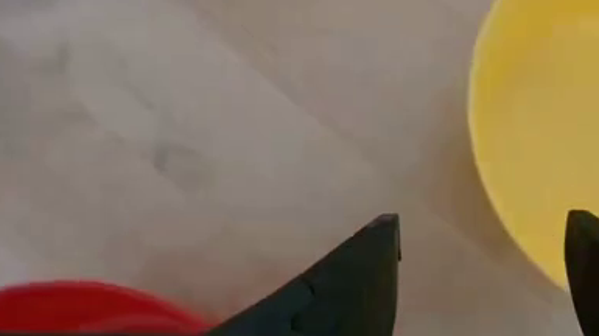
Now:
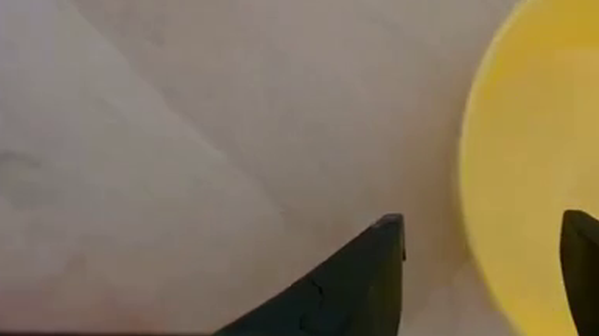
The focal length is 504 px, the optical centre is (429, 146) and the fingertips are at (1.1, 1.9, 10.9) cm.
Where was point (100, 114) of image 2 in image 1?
[230, 105]
